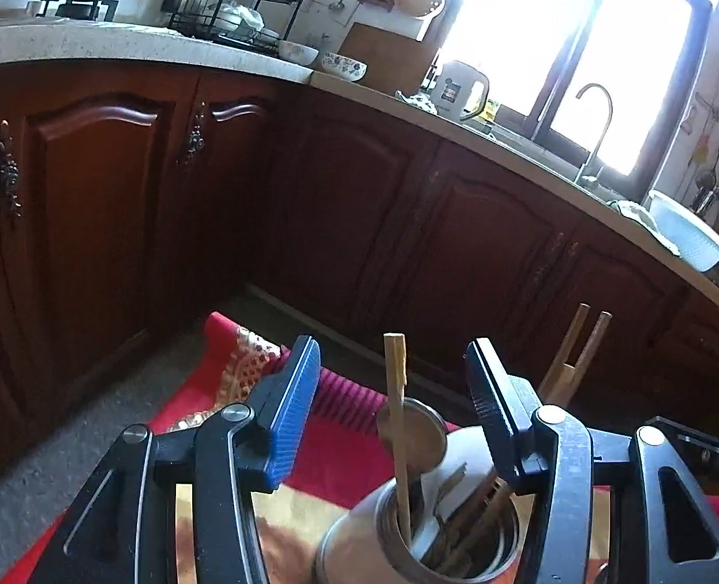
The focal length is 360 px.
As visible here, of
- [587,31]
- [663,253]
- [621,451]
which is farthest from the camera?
[587,31]

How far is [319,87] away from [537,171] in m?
0.604

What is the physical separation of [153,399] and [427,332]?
2.524 ft

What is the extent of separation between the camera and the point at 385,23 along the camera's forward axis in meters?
1.154

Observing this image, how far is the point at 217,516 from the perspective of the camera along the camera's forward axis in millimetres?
52

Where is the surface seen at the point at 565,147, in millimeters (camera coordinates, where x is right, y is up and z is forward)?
(823, 573, 1168)

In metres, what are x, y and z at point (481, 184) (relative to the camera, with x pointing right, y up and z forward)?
(0.297, 0.261, 0.806)

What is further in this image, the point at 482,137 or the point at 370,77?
the point at 370,77

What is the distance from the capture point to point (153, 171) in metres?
0.559

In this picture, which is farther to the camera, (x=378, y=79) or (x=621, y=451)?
(x=378, y=79)

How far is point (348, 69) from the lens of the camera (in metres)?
0.992

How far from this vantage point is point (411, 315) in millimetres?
1022

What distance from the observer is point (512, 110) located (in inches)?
47.58

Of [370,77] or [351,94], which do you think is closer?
[351,94]

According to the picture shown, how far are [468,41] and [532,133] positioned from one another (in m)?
0.480

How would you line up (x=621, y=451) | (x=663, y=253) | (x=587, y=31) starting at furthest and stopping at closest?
(x=587, y=31)
(x=663, y=253)
(x=621, y=451)

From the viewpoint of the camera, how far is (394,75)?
1197 mm

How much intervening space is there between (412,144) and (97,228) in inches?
28.70

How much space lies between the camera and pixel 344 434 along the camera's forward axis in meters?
0.294

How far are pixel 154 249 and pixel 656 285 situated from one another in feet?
4.088

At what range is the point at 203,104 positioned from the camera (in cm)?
57.7

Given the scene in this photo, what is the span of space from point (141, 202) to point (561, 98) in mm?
1449

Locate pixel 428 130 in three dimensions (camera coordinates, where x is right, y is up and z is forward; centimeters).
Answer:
(16.3, 39.2, 78.8)
